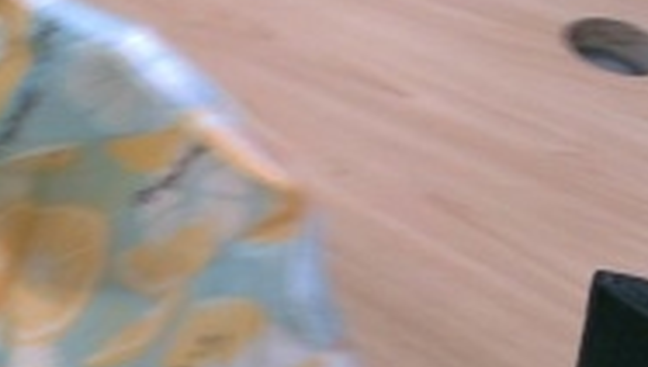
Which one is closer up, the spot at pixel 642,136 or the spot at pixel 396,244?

The spot at pixel 396,244.

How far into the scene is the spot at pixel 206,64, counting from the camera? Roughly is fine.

35 cm.

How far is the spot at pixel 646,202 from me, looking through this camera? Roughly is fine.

32 cm.

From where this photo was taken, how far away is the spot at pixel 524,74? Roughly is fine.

37 cm.

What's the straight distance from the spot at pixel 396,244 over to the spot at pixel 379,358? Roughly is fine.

5 cm.

